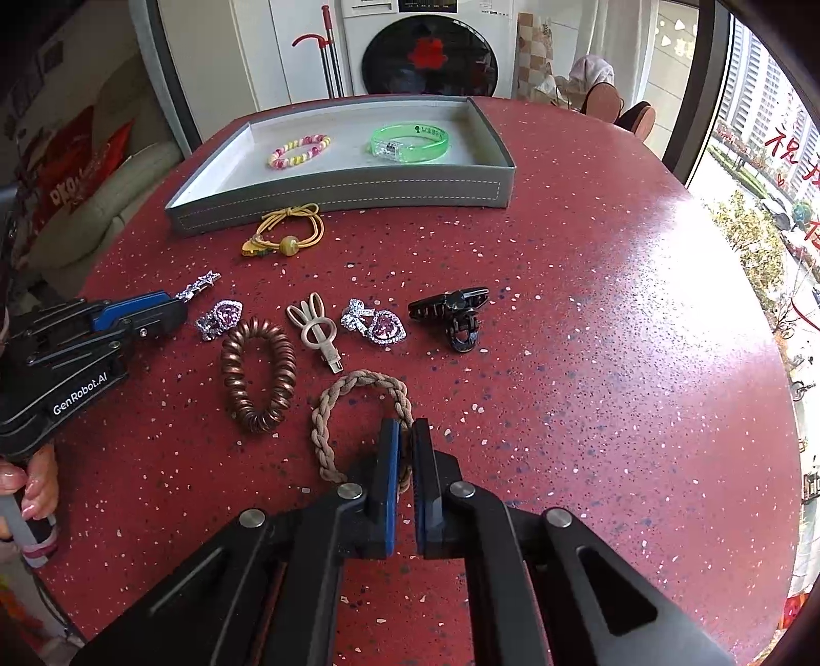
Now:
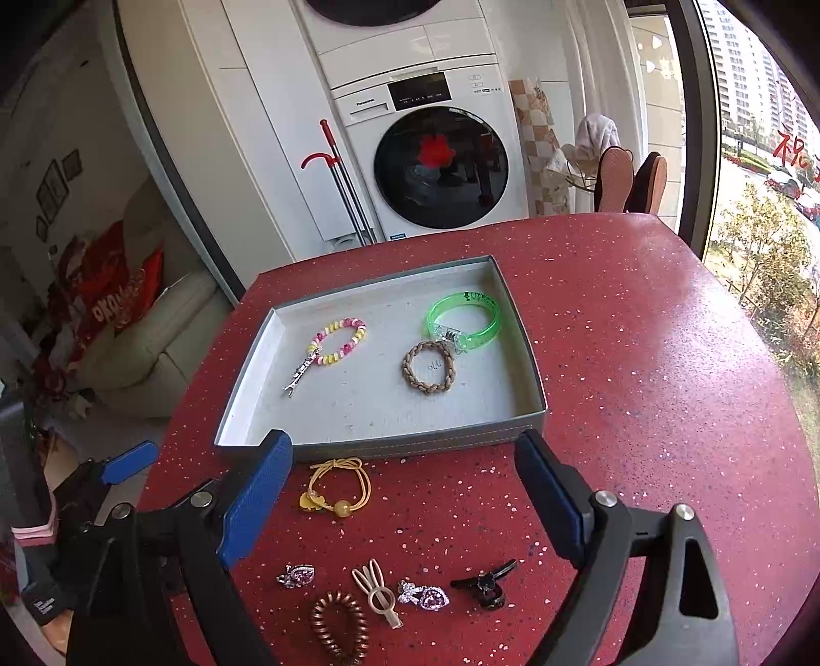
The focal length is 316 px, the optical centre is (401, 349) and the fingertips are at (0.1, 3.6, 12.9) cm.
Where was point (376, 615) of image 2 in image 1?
[309, 353]
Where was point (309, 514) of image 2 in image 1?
[250, 260]
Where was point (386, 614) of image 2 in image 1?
[323, 347]
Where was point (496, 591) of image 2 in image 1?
[469, 319]
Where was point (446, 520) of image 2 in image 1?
[405, 256]
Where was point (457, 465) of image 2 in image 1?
[419, 216]
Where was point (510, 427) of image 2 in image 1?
[476, 178]
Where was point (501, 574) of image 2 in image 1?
[472, 297]
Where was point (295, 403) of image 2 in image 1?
[256, 183]
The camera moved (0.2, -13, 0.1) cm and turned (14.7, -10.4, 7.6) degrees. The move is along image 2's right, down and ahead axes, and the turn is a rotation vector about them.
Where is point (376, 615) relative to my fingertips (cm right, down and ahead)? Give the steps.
In image 1: (309, 353)
Lens distortion: too large to triangulate
Depth ≈ 15.6 cm
Right of the camera ≈ -1.7 cm
Down from the camera ≈ 17.8 cm
From the fingertips = (right, down, depth) − fingertips = (-1.7, 17.8, 15.6) − (0.1, 3.6, 12.9) = (-1.8, 14.2, 2.7) cm
Between the fingers? no
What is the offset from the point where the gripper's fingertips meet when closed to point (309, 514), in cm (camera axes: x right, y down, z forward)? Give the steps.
In image 1: (250, 260)
Lens distortion: too large to triangulate
Depth ≈ 22.4 cm
Right of the camera ≈ -7.4 cm
Down from the camera ≈ 13.4 cm
From the fingertips = (right, down, depth) − fingertips = (-7.4, 13.4, 22.4) − (0.1, 3.6, 12.9) = (-7.5, 9.8, 9.5) cm
Between the fingers? no
